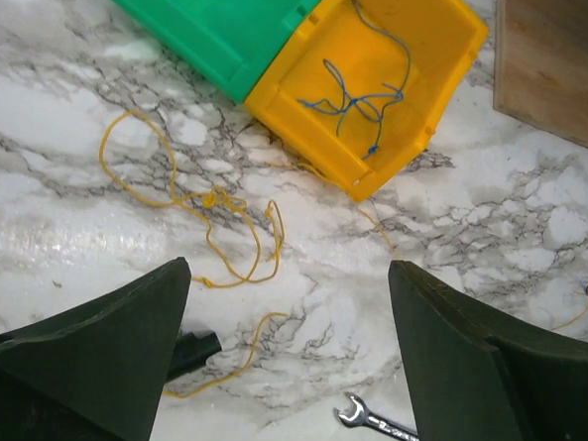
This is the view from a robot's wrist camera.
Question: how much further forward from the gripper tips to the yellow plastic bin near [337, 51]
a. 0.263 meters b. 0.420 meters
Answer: a. 0.263 meters

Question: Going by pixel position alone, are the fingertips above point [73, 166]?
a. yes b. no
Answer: b. no

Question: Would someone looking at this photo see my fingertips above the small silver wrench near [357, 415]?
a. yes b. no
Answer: a. yes

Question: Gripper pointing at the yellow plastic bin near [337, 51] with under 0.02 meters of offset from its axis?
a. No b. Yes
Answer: a. No

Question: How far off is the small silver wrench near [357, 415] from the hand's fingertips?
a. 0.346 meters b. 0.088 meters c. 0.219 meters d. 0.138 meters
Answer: c. 0.219 meters

